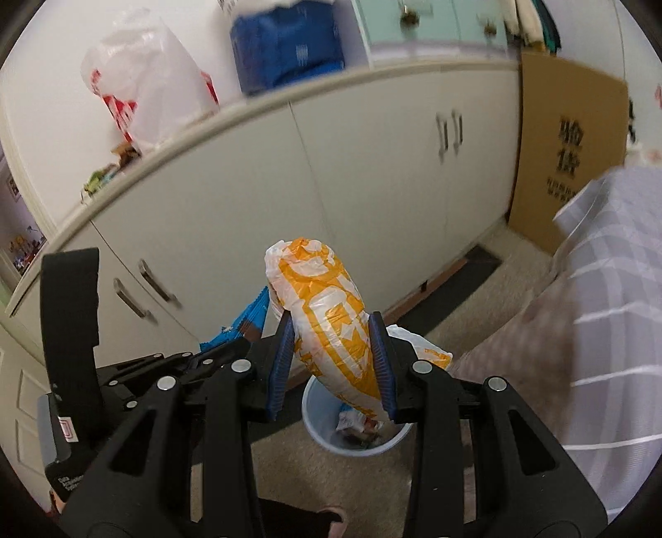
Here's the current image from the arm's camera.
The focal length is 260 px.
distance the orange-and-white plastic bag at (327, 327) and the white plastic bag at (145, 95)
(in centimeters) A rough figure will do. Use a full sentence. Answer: As the crow flies, the orange-and-white plastic bag at (327, 327) to the white plastic bag at (145, 95) is 53 cm.
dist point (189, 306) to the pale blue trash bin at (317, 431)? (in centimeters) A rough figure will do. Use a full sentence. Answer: The distance of point (189, 306) from the pale blue trash bin at (317, 431) is about 37 cm.
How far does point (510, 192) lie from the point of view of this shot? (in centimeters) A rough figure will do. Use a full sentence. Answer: The range from the camera to point (510, 192) is 93 cm.
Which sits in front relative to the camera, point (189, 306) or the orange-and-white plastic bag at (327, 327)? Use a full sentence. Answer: For point (189, 306) versus the orange-and-white plastic bag at (327, 327), closer to the camera is the orange-and-white plastic bag at (327, 327).
